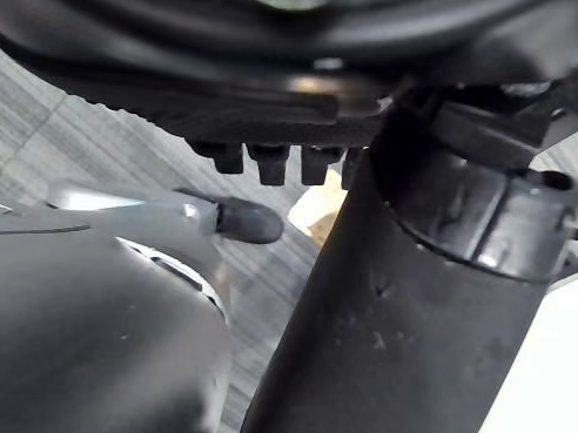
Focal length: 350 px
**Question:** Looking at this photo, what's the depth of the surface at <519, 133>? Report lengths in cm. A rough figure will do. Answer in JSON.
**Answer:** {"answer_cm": 5}

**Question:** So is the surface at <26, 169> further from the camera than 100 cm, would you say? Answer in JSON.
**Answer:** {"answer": false}

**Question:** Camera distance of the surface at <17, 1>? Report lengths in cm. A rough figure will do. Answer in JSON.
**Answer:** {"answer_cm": 5}

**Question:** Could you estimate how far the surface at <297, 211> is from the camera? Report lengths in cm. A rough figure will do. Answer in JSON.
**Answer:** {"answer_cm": 64}

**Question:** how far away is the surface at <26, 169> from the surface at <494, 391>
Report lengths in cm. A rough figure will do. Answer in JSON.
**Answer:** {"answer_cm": 71}

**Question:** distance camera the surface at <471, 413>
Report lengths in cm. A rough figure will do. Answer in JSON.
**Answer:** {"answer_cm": 6}

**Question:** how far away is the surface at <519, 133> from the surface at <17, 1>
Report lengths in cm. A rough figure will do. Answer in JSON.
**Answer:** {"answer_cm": 7}

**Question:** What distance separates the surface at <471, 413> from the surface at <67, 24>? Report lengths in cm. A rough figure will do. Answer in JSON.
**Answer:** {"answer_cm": 9}

